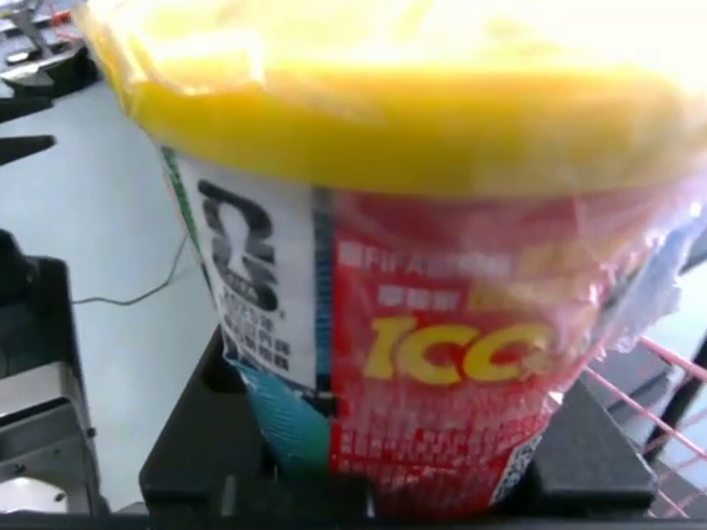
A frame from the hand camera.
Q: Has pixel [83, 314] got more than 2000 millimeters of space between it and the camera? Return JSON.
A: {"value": false}
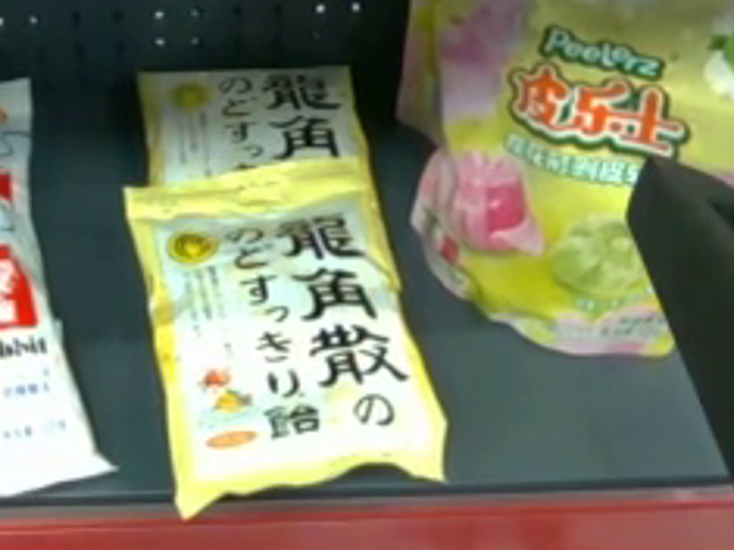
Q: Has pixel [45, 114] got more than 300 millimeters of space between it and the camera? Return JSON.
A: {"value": true}
